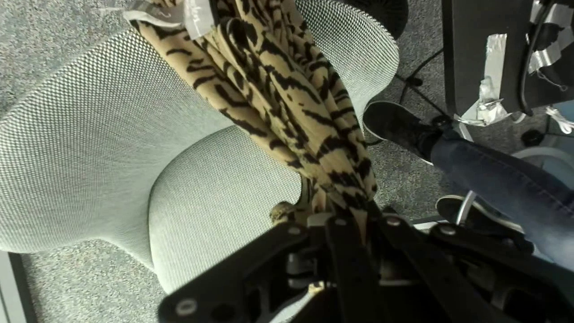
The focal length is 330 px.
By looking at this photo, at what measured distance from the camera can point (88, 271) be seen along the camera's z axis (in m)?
1.110

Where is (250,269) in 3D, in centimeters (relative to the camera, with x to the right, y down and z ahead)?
(-1.1, 3.2, 9.8)

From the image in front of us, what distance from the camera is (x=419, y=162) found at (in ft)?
4.006

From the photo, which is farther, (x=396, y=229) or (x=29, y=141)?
(x=29, y=141)

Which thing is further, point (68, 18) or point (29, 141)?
point (68, 18)

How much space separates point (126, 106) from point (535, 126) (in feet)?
4.855

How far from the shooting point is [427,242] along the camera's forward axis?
108 millimetres

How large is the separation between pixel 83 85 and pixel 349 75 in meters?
0.227

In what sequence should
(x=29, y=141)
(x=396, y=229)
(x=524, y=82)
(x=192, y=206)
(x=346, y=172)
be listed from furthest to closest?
(x=192, y=206) → (x=524, y=82) → (x=29, y=141) → (x=346, y=172) → (x=396, y=229)

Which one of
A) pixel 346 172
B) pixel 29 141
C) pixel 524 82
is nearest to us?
pixel 346 172

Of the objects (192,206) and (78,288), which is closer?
(192,206)

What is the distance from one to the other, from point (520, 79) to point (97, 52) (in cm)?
36.6

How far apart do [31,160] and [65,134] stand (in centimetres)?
3.0

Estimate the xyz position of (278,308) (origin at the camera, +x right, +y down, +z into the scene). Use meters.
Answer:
(-0.003, 0.050, 0.114)

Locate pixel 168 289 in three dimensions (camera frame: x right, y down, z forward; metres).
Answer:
(-0.223, 0.234, 0.615)

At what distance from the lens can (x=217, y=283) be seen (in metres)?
0.093

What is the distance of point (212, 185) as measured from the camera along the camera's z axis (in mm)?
568

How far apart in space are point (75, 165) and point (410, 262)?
0.951 feet

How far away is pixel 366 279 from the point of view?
89 mm

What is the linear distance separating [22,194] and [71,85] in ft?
0.362

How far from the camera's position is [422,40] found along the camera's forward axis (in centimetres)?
111.6

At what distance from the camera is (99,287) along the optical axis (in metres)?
1.130

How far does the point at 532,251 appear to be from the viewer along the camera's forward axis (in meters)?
0.831
